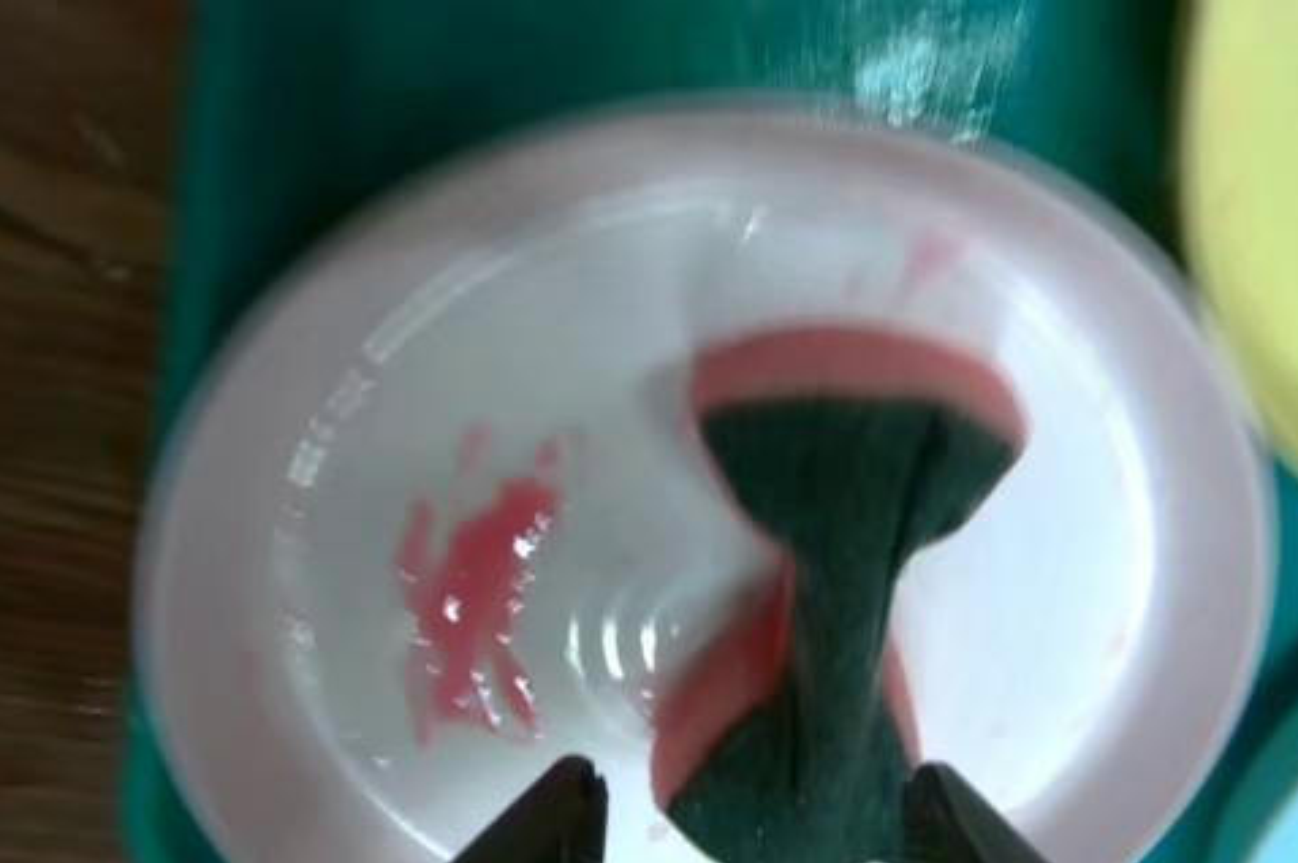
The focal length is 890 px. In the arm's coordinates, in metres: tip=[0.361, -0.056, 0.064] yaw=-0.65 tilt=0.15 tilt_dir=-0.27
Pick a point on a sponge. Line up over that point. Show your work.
Sponge: at (818, 625)
Spot straight below the gripper: (698, 532)
Gap right in the picture ~ 0.016 m
Gap up in the picture ~ -0.001 m
Picture right, in the arm's axes = (cos(yaw), sin(yaw)) = (cos(-0.65), sin(-0.65)) = (0.796, -0.605)
Picture up, in the arm's axes = (-sin(yaw), cos(yaw)) = (0.605, 0.796)
Move = gap right * picture right + gap up * picture up = 0.016 * (0.796, -0.605) + (-0.001) * (0.605, 0.796) = (0.012, -0.010) m
Target = tip + move = (0.361, -0.056) + (0.012, -0.010) = (0.373, -0.066) m
Distance to move = sqrt(0.012**2 + (-0.010)**2) = 0.016 m
Lined up before the move (within 0.02 m)? 0.016 < 0.02, so yes
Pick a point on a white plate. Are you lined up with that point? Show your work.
White plate: at (427, 354)
Spot straight below the gripper: (698, 532)
Gap right in the picture ~ -0.041 m
Gap up in the picture ~ 0.034 m
Picture right, in the arm's axes = (cos(yaw), sin(yaw)) = (cos(-0.65), sin(-0.65)) = (0.796, -0.605)
Picture up, in the arm's axes = (-sin(yaw), cos(yaw)) = (0.605, 0.796)
Move = gap right * picture right + gap up * picture up = -0.041 * (0.796, -0.605) + 0.034 * (0.605, 0.796) = (-0.012, 0.052) m
Target = tip + move = (0.361, -0.056) + (-0.012, 0.052) = (0.349, -0.004) m
Distance to move = sqrt((-0.012)**2 + 0.052**2) = 0.053 m
Lined up (within 0.02 m)? 0.053 >= 0.02, so no
